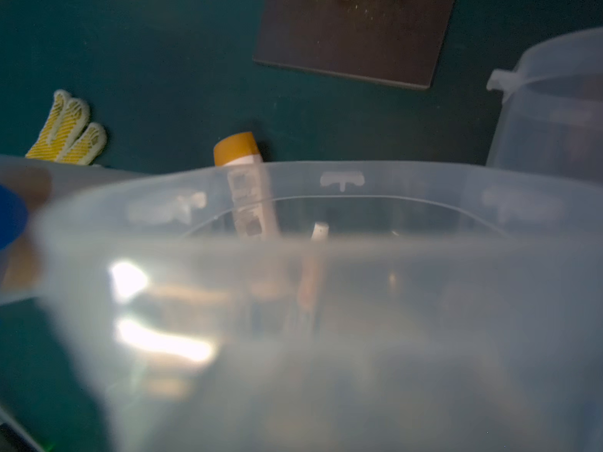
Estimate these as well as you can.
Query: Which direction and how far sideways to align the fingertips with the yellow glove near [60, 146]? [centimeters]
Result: Left 33.8cm.
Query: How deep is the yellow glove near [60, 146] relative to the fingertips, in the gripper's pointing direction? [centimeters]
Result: Around 24.6cm.
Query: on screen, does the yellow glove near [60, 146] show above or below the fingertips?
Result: Above.
